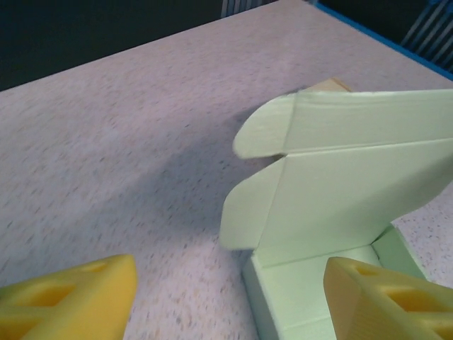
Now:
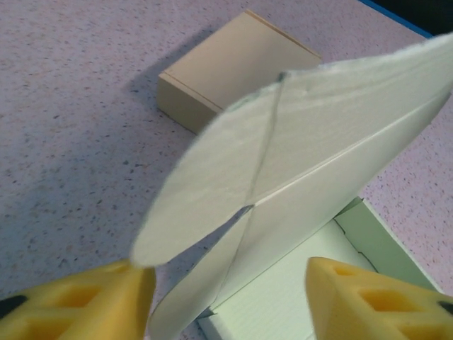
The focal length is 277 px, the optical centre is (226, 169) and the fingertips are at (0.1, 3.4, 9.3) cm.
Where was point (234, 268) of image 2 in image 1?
[273, 216]
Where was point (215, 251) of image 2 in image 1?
[263, 173]
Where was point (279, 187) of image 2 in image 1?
[303, 150]
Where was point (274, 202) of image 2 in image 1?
[298, 163]
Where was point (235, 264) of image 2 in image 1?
[274, 210]
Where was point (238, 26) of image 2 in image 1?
[322, 85]
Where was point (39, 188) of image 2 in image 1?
[168, 162]
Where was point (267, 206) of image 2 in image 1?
[293, 162]
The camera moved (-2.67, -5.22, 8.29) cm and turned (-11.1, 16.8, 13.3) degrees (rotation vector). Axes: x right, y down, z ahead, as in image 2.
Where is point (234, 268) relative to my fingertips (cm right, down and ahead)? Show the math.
Same point in image 1: (273, 216)
Lens distortion: small
Corrected for the turn = (273, 216) rotated by (11.1, -16.8, -13.3) degrees = (195, 159)
Shift in y = 159 - 268 = -109 px
Pixels from centre = 159 - 169 = -10 px
Depth = (focal length * move down - pixels from centre * move ahead) / shift = (277 * (-5.22) - (-10) * 8.29) / (-109) = (-1445.94 - (-82.9)) / (-109) = -1363.04 / (-109) = 12.5 cm
Right of the camera = (x - centre x) * depth / focal length = (234 - 226) * 12.5 / 277 = 0.4 cm
Down from the camera = (y - centre y) * depth / focal length = (268 - 169) * 12.5 / 277 = 4.5 cm
Offset = (right, down, depth) - fingertips = (0.4, 4.5, 12.5) - (0.1, 3.4, 9.3) = (0.3, 1.1, 3.2) cm
Between the fingers? no
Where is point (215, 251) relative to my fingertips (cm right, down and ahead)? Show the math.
Same point in image 1: (263, 173)
Lens distortion: small
Corrected for the turn = (263, 173) rotated by (11.1, -16.8, -13.3) degrees = (175, 120)
Shift in y = 120 - 251 = -131 px
Pixels from centre = 120 - 169 = -49 px
Depth = (focal length * move down - pixels from centre * move ahead) / shift = (277 * (-5.22) - (-49) * 8.29) / (-131) = (-1445.94 - (-406.21)) / (-131) = -1039.73 / (-131) = 7.9 cm
Right of the camera = (x - centre x) * depth / focal length = (215 - 226) * 7.9 / 277 = -0.3 cm
Down from the camera = (y - centre y) * depth / focal length = (251 - 169) * 7.9 / 277 = 2.3 cm
Offset = (right, down, depth) - fingertips = (-0.3, 2.3, 7.9) - (0.1, 3.4, 9.3) = (-0.4, -1.1, -1.4) cm
Between the fingers? maybe
